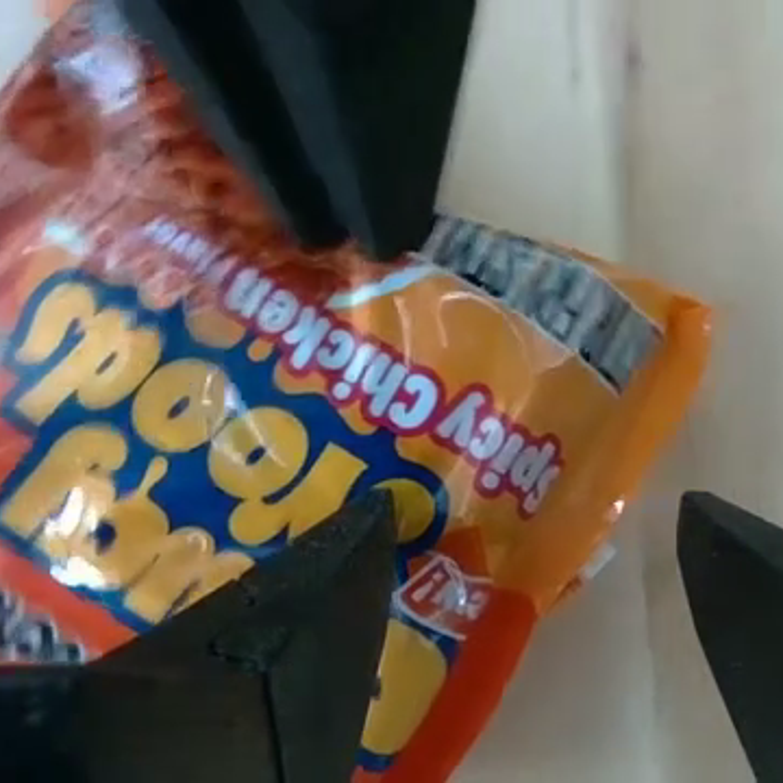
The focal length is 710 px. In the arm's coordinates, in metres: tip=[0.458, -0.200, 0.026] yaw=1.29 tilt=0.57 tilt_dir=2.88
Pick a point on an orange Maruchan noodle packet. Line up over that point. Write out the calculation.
Orange Maruchan noodle packet: pixel (98, 390)
Going straight down, the gripper lands at: (538, 520)
Gap right in the image: about -0.067 m
Gap up in the image: about 0.019 m
Image right, in the arm's axes = (cos(yaw), sin(yaw)) = (cos(1.29), sin(1.29)) = (0.277, 0.961)
Image up, in the arm's axes = (-sin(yaw), cos(yaw)) = (-0.961, 0.277)
Move = gap right * image right + gap up * image up = -0.067 * (0.277, 0.961) + 0.019 * (-0.961, 0.277) = (-0.037, -0.059) m
Goal = tip + move = (0.458, -0.200) + (-0.037, -0.059) = (0.421, -0.259) m
Length of the move = sqrt((-0.037)^2 + (-0.059)^2) = 0.070 m
Lined up before moving (within 0.02 m)? 0.070 >= 0.02, so no
